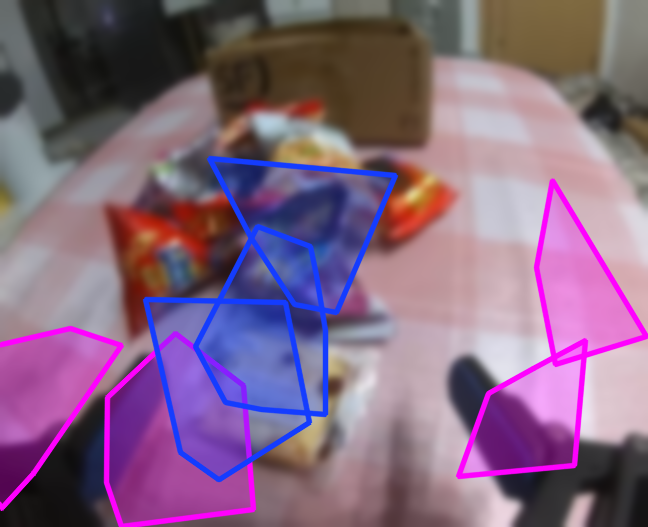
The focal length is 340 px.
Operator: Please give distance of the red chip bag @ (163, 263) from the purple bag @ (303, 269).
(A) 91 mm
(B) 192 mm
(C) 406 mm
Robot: (A) 91 mm
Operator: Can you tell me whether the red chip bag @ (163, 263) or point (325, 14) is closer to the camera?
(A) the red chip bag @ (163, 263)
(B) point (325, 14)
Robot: (A) the red chip bag @ (163, 263)
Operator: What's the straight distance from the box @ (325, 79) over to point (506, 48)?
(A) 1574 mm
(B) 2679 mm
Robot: (B) 2679 mm
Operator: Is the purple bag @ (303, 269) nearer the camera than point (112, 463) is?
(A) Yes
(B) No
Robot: (B) No
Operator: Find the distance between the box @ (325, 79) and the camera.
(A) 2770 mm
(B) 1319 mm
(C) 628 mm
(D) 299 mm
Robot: (D) 299 mm
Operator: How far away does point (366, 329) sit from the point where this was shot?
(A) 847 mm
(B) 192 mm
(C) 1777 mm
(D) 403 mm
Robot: (B) 192 mm
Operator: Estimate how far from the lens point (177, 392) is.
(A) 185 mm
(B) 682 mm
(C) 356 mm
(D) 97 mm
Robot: (A) 185 mm
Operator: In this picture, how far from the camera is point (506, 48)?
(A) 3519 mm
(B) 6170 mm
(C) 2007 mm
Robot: (C) 2007 mm
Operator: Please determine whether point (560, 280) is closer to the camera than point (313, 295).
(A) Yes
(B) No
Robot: (B) No
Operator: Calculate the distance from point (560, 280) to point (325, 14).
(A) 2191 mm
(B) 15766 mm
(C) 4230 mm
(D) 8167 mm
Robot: (A) 2191 mm
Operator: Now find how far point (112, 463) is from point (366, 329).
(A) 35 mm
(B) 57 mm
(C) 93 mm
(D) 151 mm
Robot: (D) 151 mm
